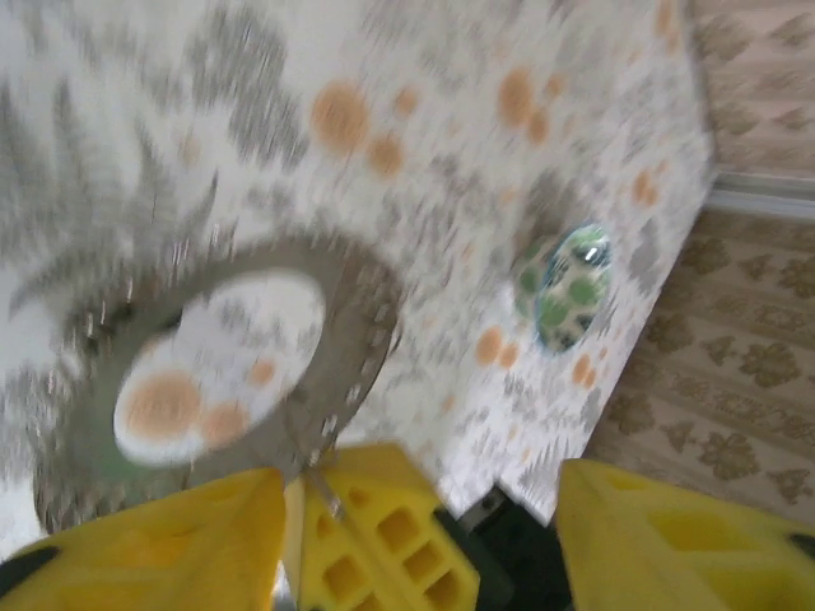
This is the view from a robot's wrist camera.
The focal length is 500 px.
Looking down the gripper's axis, how far ahead of the tips is the small patterned dish at (567, 287)? (Unit: cm)
=> Around 38.8 cm.
Is the small patterned dish at (567, 287) leftward or rightward of the gripper?
=> Right.
